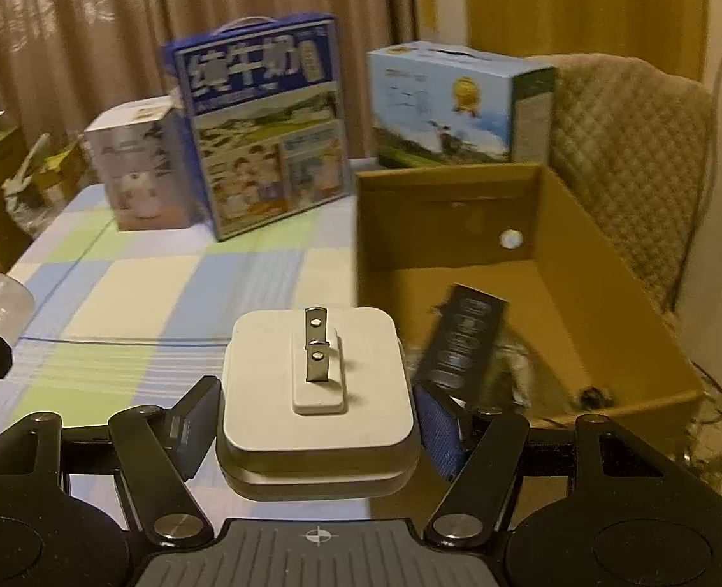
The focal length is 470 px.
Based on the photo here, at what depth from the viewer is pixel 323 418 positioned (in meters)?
0.12

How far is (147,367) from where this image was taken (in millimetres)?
468

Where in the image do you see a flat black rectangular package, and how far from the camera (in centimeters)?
(465, 336), 31.2 centimeters

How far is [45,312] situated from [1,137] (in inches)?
42.39

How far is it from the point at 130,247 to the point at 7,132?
1.09 metres

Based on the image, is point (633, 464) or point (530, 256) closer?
point (633, 464)

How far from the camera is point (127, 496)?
0.06 meters

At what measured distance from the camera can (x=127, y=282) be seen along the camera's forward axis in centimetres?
59.4

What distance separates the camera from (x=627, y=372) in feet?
1.11

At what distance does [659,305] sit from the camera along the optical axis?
0.90 metres

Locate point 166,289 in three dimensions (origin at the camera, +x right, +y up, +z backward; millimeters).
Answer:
(-249, 4, -576)

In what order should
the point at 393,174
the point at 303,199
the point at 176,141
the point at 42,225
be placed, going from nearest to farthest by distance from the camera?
the point at 393,174
the point at 176,141
the point at 303,199
the point at 42,225

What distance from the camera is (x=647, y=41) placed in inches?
26.62

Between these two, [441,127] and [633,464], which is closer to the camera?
[633,464]

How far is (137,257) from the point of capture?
637mm

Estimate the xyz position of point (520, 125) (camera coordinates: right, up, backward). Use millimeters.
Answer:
(215, 219, -581)

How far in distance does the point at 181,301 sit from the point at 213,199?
0.494 ft

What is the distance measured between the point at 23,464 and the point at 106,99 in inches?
75.38

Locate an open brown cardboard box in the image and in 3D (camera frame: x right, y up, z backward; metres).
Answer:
(599, 280), at (0.210, 0.010, -0.382)
